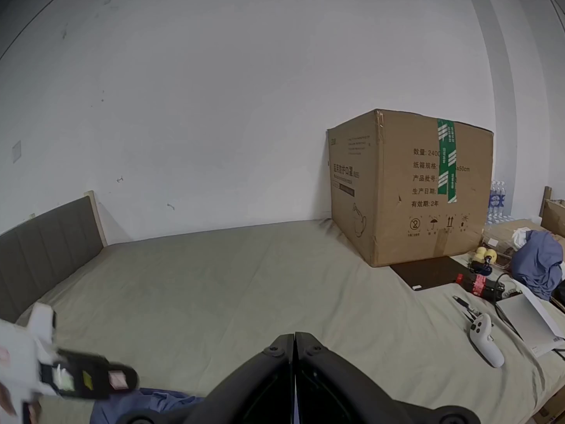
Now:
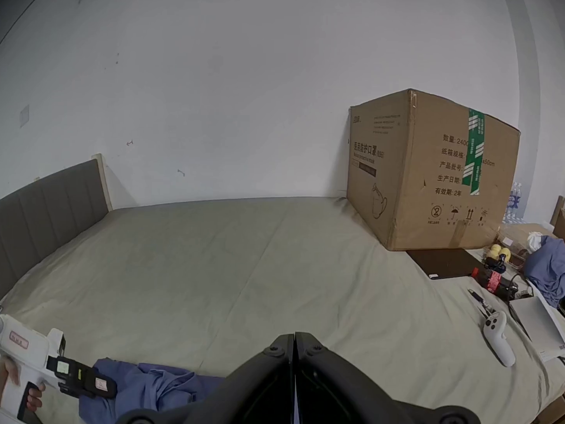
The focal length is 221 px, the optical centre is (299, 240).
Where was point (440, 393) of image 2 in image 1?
[425, 399]
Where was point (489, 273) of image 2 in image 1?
[473, 277]
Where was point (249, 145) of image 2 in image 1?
[233, 176]
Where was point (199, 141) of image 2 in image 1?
[186, 175]
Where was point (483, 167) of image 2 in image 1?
[458, 174]
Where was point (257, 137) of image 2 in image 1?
[240, 168]
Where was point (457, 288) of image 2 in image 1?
[441, 297]
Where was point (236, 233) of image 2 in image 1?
[225, 263]
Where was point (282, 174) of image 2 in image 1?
[268, 202]
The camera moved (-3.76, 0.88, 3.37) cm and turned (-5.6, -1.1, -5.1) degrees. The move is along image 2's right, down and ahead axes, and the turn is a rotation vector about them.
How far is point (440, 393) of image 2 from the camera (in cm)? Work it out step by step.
Same point in image 1: (425, 399)
Lens distortion: too large to triangulate
Estimated depth ≈ 25.7 cm
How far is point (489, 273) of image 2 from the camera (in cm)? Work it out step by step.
Same point in image 1: (473, 277)
Lens distortion: too large to triangulate
Estimated depth ≈ 48.1 cm
